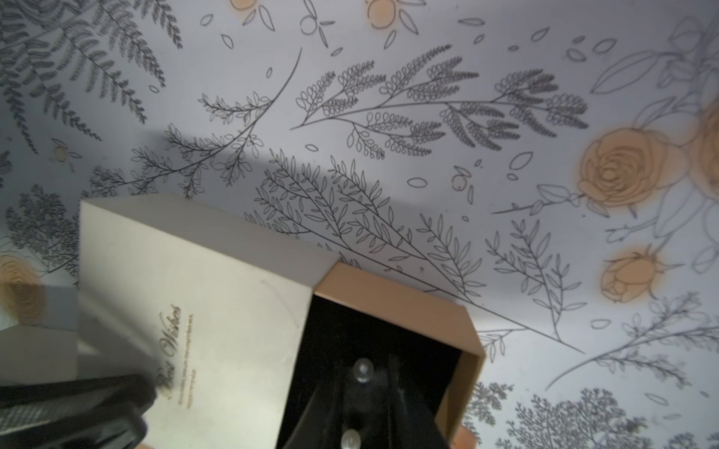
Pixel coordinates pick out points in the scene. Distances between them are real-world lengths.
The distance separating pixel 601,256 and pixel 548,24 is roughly 83 millimeters.
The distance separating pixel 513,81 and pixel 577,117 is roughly 26 millimeters.
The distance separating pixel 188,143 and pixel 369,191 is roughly 90 millimeters.
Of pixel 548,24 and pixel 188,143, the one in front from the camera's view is pixel 548,24.
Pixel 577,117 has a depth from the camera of 93 millimeters.
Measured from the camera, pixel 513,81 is 94 millimeters away.
